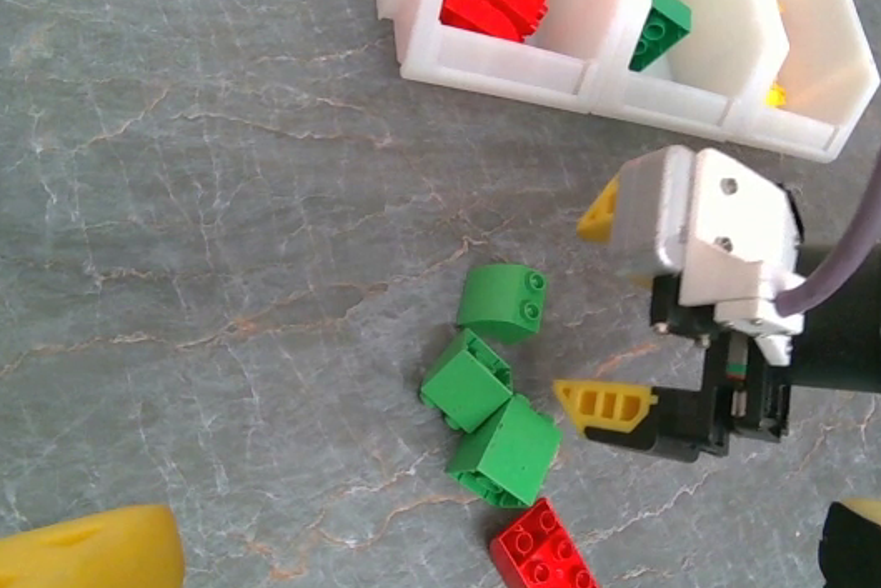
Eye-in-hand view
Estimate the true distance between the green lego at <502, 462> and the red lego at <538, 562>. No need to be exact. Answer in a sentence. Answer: The real-world distance between the green lego at <502, 462> and the red lego at <538, 562> is approximately 0.05 m.
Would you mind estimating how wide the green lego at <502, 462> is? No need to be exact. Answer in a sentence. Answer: The width of the green lego at <502, 462> is 0.04 m.
